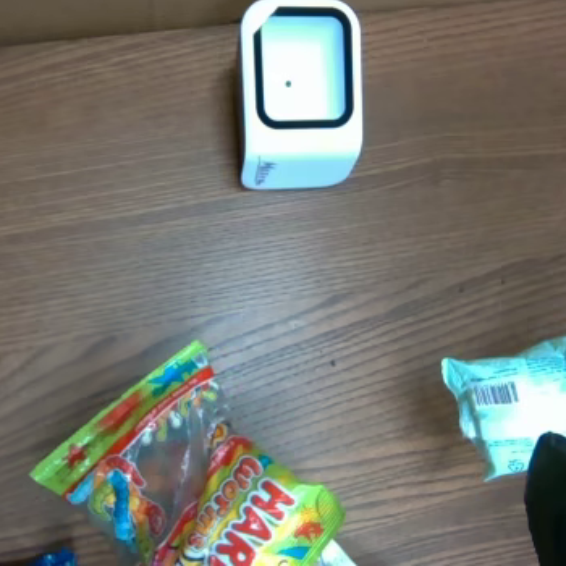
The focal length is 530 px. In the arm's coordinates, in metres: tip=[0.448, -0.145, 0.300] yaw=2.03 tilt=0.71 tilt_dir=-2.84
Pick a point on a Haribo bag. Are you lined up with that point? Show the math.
Haribo bag: at (198, 502)
Spot straight below the gripper: (184, 423)
Offset right in the picture ≈ 0.011 m
Offset up in the picture ≈ -0.049 m
Picture right, in the arm's axes = (cos(yaw), sin(yaw)) = (cos(2.03), sin(2.03)) = (-0.443, 0.896)
Picture up, in the arm's axes = (-sin(yaw), cos(yaw)) = (-0.896, -0.443)
Move = offset right × picture right + offset up × picture up = 0.011 × (-0.443, 0.896) + (-0.049) × (-0.896, -0.443) = (0.039, 0.032) m
New position = tip + move = (0.448, -0.145) + (0.039, 0.032) = (0.487, -0.113) m
Length of the move = √(0.039² + 0.032²) = 0.050 m
Lined up (within 0.02 m)? 0.050 ≥ 0.02, so no
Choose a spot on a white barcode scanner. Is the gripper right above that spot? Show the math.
White barcode scanner: at (298, 31)
Spot straight below the gripper: (184, 423)
Offset right in the picture ≈ 0.068 m
Offset up in the picture ≈ 0.271 m
Picture right, in the arm's axes = (cos(yaw), sin(yaw)) = (cos(2.03), sin(2.03)) = (-0.443, 0.896)
Picture up, in the arm's axes = (-sin(yaw), cos(yaw)) = (-0.896, -0.443)
Move = offset right × picture right + offset up × picture up = 0.068 × (-0.443, 0.896) + 0.271 × (-0.896, -0.443) = (-0.273, -0.059) m
New position = tip + move = (0.448, -0.145) + (-0.273, -0.059) = (0.175, -0.204) m
Length of the move = √((-0.273)² + (-0.059)²) = 0.279 m
Lined up (within 0.02 m)? 0.279 ≥ 0.02, so no
